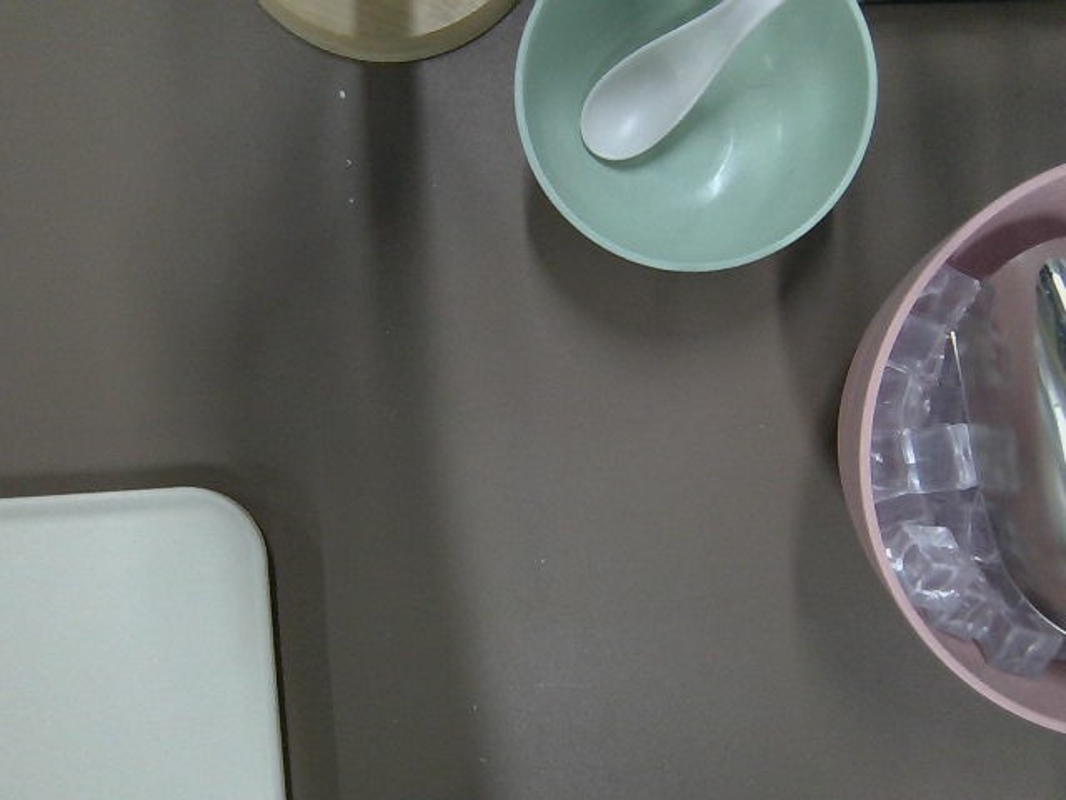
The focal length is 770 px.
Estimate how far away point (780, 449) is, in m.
0.35
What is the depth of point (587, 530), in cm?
35.0
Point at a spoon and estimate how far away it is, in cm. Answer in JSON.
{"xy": [653, 87], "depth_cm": 32.1}
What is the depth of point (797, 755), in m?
0.35
